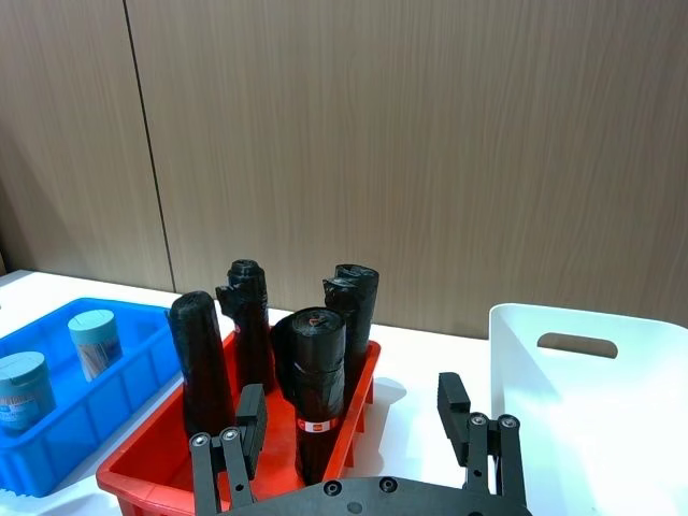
Along the camera's viewing axis, the surface at x=584, y=109 is nineteen inches out.
Along the camera's viewing axis, the surface at x=386, y=456 is seventeen inches out.
Along the camera's viewing axis, the surface at x=343, y=108 is twenty-two inches out.
Along the camera's viewing axis, the surface at x=304, y=416 is fourteen inches out.
Along the camera's viewing axis, the surface at x=339, y=309 is seventeen inches out.
Along the camera's viewing axis, the surface at x=432, y=156 is twenty-one inches out.
Along the camera's viewing axis, the surface at x=402, y=425 is eighteen inches out.
